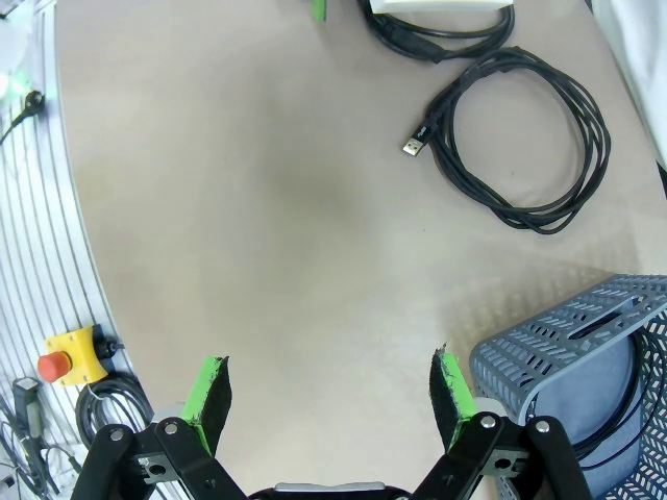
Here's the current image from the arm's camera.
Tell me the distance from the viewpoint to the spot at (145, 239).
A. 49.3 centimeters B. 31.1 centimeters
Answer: B
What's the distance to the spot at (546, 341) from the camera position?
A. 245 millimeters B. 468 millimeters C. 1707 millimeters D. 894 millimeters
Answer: A
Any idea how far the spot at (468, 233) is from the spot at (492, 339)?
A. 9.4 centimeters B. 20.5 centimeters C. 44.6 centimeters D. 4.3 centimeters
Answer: A
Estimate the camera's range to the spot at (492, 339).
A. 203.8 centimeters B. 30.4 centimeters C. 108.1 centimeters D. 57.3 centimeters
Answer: B
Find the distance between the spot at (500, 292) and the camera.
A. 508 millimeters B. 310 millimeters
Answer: B
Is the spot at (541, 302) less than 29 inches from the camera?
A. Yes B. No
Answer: A
